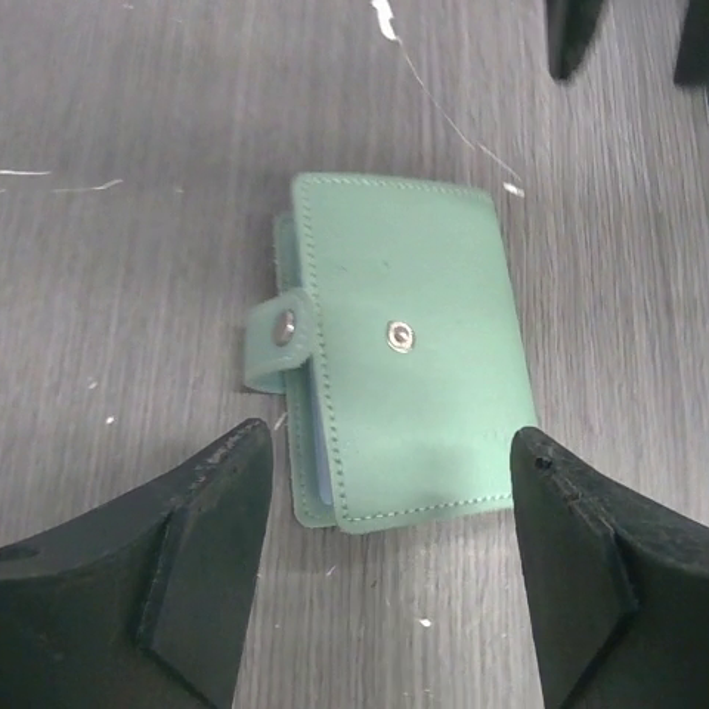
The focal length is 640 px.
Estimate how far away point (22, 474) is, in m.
0.178
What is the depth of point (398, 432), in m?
0.176
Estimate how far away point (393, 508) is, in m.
0.170
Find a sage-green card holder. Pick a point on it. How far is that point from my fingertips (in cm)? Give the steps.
Where the fingertips would meet: pixel (389, 435), depth ≈ 14.9 cm
Sage-green card holder: pixel (384, 338), depth ≈ 18.3 cm
Ahead = object depth − fingertip depth = 18.3 − 14.9 = 3.4 cm
Right of the fingertips ≈ -0.2 cm
Down from the fingertips ≈ -2.3 cm
Straight-line distance = √(ahead² + right² + down²) = √(3.4² + (-0.2)² + (-2.3)²) = 4.1 cm
